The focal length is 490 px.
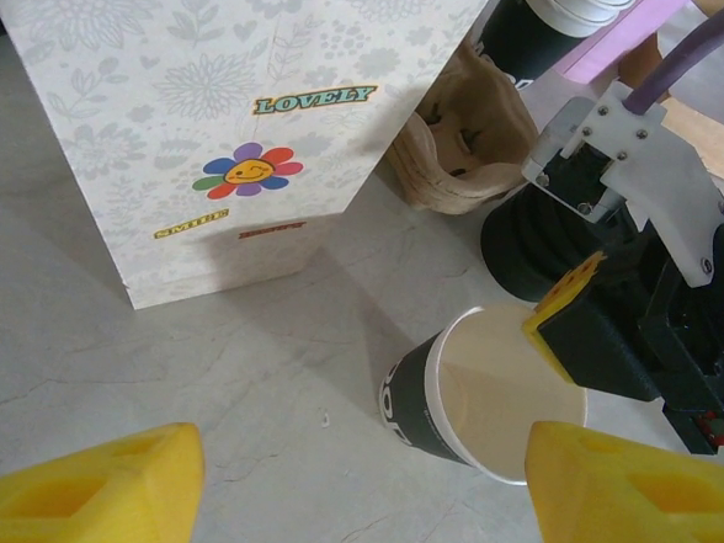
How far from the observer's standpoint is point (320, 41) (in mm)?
125

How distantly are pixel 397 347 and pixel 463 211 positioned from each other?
108mm

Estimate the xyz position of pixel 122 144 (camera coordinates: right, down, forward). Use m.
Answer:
(-0.068, -0.036, 0.136)

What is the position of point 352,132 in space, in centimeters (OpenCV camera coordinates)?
(-0.3, -5.0, 17.4)

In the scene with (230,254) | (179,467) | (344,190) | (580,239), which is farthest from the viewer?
(580,239)

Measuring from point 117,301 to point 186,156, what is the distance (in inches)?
6.96

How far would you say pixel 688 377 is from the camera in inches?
6.47

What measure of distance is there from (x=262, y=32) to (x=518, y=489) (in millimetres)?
342

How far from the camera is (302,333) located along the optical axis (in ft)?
1.076

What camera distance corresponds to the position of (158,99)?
0.408ft

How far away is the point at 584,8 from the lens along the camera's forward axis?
0.348 m

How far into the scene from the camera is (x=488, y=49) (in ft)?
1.388

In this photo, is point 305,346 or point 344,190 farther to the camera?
point 305,346

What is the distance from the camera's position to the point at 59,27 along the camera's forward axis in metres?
0.094

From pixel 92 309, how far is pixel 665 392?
29.6 centimetres

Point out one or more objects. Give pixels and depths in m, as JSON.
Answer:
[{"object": "flowered paper bag", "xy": [207, 117], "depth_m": 0.140}]

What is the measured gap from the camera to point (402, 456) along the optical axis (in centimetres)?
32.5

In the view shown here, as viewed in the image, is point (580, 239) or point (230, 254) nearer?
point (230, 254)
